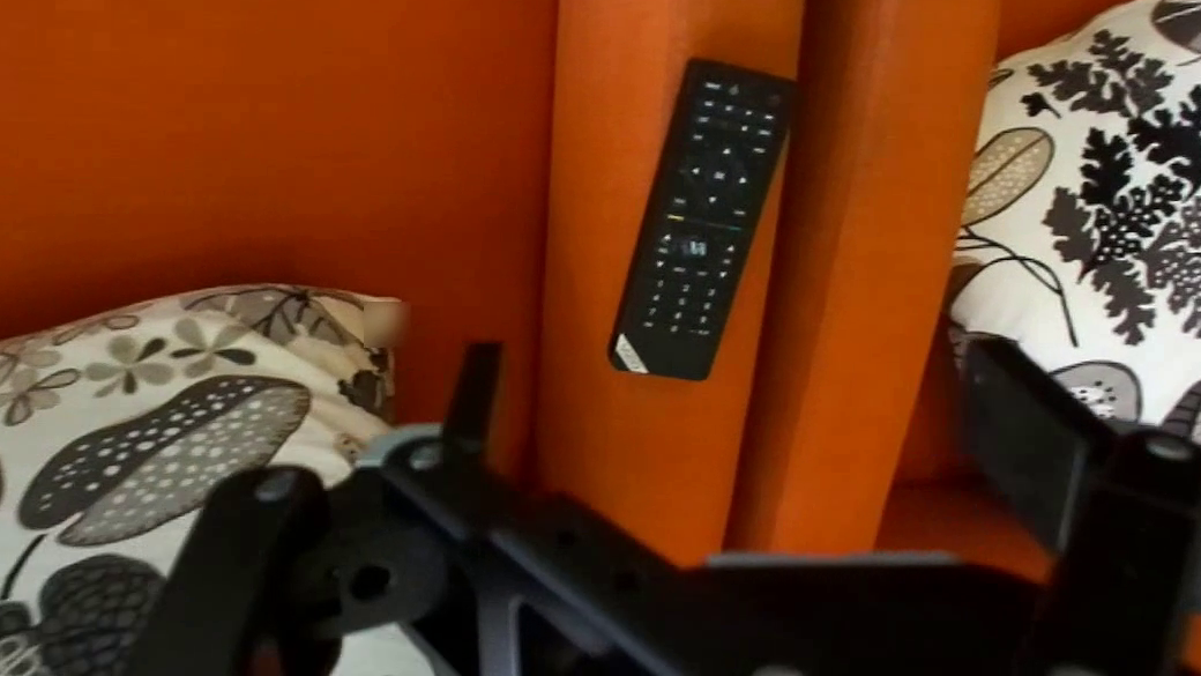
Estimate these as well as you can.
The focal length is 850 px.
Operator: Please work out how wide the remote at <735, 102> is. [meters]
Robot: Around 0.056 meters
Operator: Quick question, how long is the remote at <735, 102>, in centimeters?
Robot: Around 16.0 centimeters
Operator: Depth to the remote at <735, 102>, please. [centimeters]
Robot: Around 40.2 centimeters
